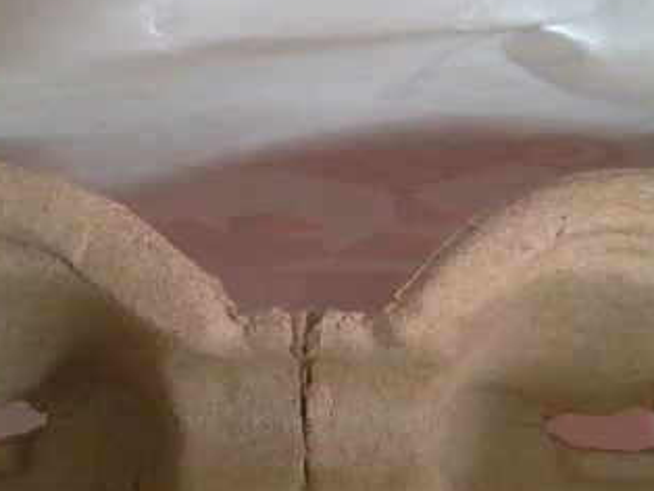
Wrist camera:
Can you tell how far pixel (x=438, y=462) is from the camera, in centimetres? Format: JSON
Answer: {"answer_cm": 8.7}
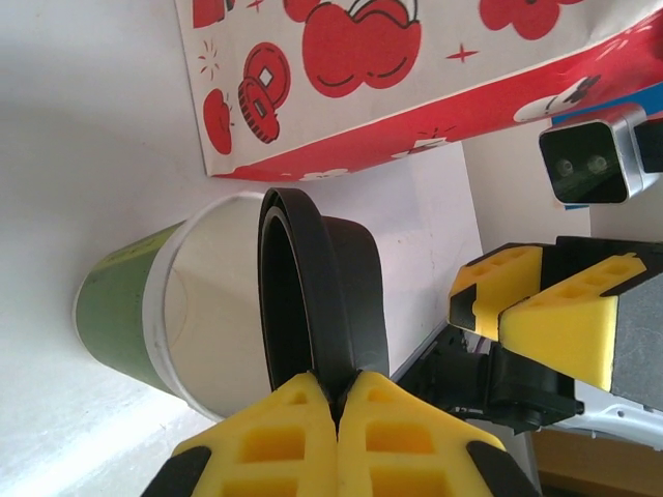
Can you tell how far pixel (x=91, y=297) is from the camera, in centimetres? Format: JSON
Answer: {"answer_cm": 17.9}
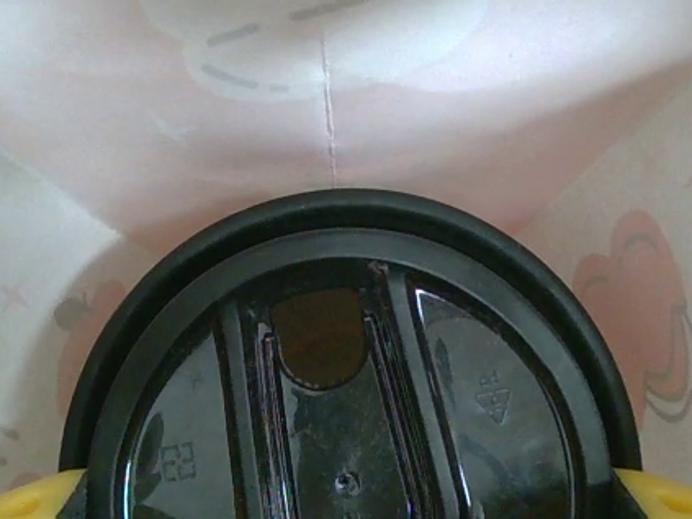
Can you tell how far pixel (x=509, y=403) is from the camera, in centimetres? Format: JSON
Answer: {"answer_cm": 8.7}
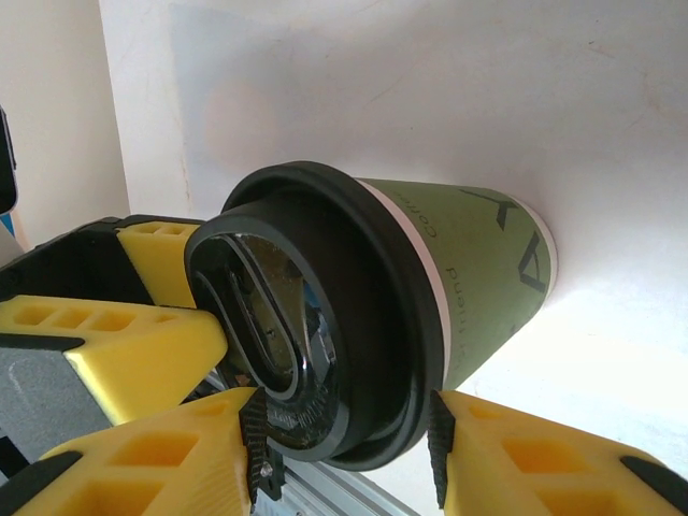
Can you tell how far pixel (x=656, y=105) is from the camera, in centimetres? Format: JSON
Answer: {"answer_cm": 14.1}
